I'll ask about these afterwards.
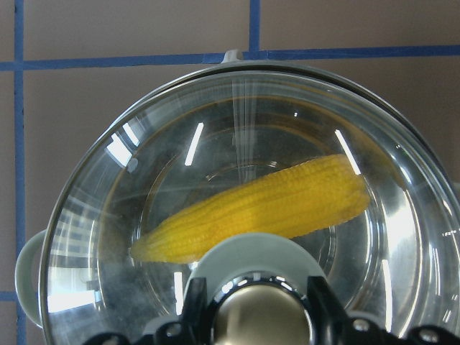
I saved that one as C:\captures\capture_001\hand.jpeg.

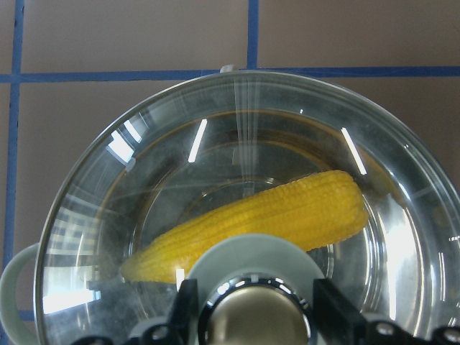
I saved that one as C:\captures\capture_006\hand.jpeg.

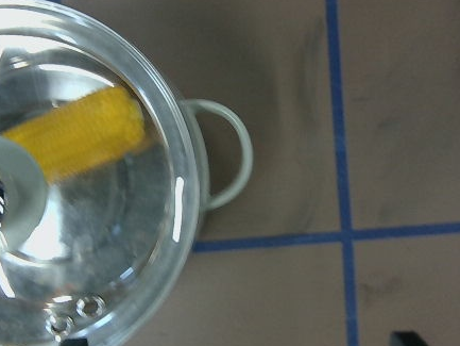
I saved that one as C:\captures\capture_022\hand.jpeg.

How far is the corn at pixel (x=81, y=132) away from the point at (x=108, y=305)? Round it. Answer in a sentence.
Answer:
The straight-line distance between the corn at pixel (x=81, y=132) and the point at (x=108, y=305) is 12 cm.
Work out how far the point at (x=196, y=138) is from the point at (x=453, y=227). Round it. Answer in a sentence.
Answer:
Measured in 3D, the distance from the point at (x=196, y=138) to the point at (x=453, y=227) is 26 cm.
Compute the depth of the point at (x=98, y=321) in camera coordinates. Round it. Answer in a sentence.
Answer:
Along the camera's viewing axis, the point at (x=98, y=321) is 32 cm out.
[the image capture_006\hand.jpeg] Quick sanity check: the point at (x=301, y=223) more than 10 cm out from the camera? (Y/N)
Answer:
Y
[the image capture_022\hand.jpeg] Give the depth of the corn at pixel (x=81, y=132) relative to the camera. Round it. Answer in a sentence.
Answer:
The distance from the camera to the corn at pixel (x=81, y=132) is 33 cm.
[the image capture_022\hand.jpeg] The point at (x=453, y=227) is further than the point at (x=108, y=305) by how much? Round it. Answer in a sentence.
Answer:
The difference in camera distance, the point at (x=453, y=227) minus the point at (x=108, y=305), is 11 cm.
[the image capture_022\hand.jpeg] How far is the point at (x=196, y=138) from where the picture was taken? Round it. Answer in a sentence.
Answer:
Looking through the camera, the point at (x=196, y=138) is about 31 cm away.
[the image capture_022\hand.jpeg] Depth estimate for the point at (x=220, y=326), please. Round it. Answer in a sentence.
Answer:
Measured from the camera, the point at (x=220, y=326) is 44 cm away.
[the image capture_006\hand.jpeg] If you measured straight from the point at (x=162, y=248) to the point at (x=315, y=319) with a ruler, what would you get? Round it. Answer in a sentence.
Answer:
distance from the point at (x=162, y=248) to the point at (x=315, y=319) is roughly 13 cm
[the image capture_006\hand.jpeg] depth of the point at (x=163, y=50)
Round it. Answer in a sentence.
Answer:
The point at (x=163, y=50) has a depth from the camera of 33 cm.
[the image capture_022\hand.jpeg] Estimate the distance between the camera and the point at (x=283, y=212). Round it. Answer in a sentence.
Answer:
The camera sees the point at (x=283, y=212) at a depth of 43 cm.
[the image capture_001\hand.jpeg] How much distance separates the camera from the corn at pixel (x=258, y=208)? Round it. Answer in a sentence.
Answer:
From where the picture was taken, the corn at pixel (x=258, y=208) is about 23 cm away.
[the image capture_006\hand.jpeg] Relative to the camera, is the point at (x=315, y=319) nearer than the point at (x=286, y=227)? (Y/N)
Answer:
Y
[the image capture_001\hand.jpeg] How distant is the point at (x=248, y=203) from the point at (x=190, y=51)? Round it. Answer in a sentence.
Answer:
Measured point to point, the point at (x=190, y=51) and the point at (x=248, y=203) are 18 cm apart.
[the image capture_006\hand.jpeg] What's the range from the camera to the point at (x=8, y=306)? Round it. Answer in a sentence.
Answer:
The z-distance from the camera to the point at (x=8, y=306) is 20 cm.
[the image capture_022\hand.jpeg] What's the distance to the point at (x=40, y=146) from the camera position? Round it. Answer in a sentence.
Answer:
The point at (x=40, y=146) is at a depth of 34 cm.
